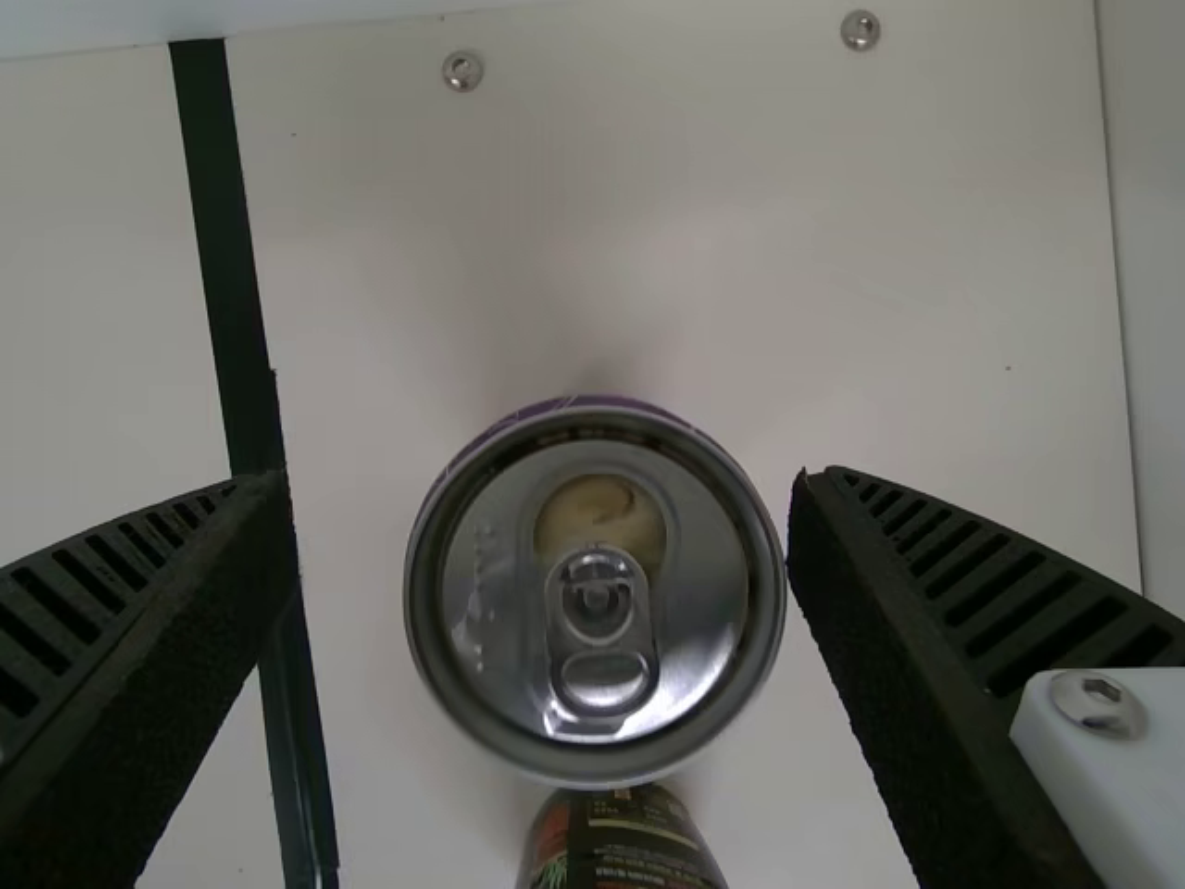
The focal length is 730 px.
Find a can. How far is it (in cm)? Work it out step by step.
Location: (595, 582)
Endpoints: (451, 718), (733, 460)
Size in the image = √((733 − 451)² + (718 − 460)²) = 382 px
Actual size ≈ 5.5 cm
Depth = focal length × actual size ÷ size in the image = 730 × 5.5 ÷ 382 = 10.5 cm
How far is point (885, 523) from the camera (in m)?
0.098
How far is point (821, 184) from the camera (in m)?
0.254
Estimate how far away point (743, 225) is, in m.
0.253
